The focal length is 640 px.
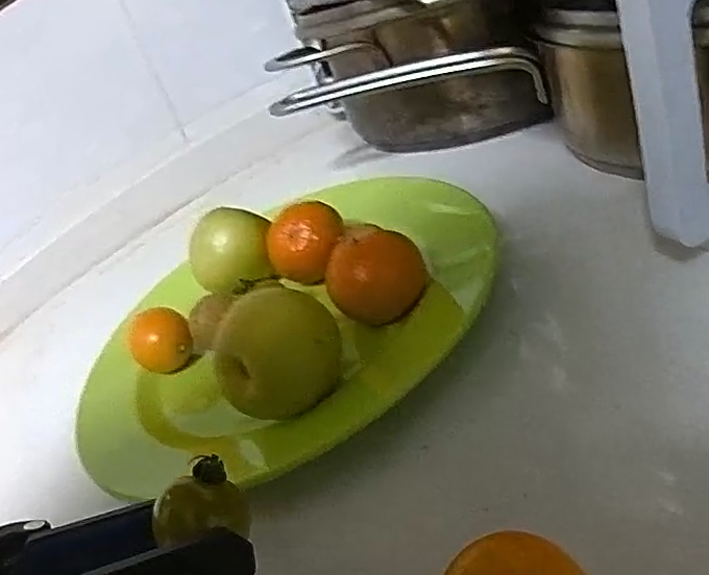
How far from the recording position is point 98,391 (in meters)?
0.318

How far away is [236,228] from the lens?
0.331m

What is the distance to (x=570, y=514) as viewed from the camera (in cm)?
17.2

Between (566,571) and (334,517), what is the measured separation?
119 millimetres

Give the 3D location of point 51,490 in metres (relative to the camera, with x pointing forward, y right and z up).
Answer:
(0.302, -0.164, -0.093)

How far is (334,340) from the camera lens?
0.237 m

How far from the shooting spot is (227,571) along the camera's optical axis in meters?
0.149

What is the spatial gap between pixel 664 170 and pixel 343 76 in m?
0.265

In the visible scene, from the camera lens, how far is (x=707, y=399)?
18.4 centimetres

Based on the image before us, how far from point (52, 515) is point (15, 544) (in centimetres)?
14.7

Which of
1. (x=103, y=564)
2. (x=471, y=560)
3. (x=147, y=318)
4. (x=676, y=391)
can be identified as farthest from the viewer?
(x=147, y=318)

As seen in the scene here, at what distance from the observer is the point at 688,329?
21.3 centimetres

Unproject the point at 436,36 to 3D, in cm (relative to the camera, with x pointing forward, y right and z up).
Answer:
(38.0, 4.2, 15.8)

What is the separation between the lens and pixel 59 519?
0.279 meters

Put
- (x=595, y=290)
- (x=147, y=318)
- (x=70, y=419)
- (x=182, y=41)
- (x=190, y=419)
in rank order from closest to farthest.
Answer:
1. (x=595, y=290)
2. (x=190, y=419)
3. (x=147, y=318)
4. (x=70, y=419)
5. (x=182, y=41)

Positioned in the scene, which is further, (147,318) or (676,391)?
(147,318)

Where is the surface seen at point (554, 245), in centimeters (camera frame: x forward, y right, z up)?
(29.0, 9.1, 2.1)

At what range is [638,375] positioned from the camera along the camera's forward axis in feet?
0.672

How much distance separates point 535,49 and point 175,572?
324 mm

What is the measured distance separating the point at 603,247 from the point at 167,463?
0.208m

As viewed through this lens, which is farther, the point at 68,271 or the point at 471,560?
the point at 68,271

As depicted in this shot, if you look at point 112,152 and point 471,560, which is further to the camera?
point 112,152

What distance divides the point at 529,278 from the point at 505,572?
0.610ft
